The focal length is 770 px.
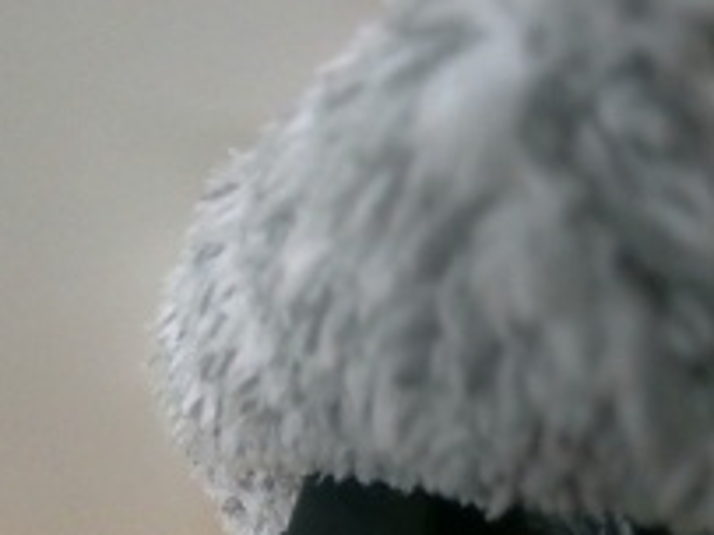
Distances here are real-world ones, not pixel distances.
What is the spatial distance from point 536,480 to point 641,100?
32 mm

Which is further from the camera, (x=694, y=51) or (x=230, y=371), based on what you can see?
(x=230, y=371)

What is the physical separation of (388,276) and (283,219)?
0.045 feet

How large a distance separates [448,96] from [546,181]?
0.011 meters

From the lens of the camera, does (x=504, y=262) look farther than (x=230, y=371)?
No

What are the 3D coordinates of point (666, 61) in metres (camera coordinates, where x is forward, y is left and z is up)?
(0.056, -0.024, 0.016)

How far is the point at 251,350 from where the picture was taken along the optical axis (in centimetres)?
7.8

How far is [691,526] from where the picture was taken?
5.7cm

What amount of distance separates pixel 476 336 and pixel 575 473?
1.4 cm

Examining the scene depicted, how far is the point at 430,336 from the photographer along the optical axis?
2.51 inches

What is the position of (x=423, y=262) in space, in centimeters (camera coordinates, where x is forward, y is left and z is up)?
(6.3, -0.6, 0.0)

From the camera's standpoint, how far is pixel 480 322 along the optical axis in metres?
0.061

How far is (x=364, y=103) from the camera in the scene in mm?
69

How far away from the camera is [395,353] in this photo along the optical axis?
6.6cm

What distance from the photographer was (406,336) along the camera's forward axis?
65 millimetres

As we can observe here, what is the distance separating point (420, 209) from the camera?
0.207 feet

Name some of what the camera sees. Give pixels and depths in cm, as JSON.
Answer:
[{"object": "grey fluffy cloth", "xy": [708, 237], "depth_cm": 5.4}]
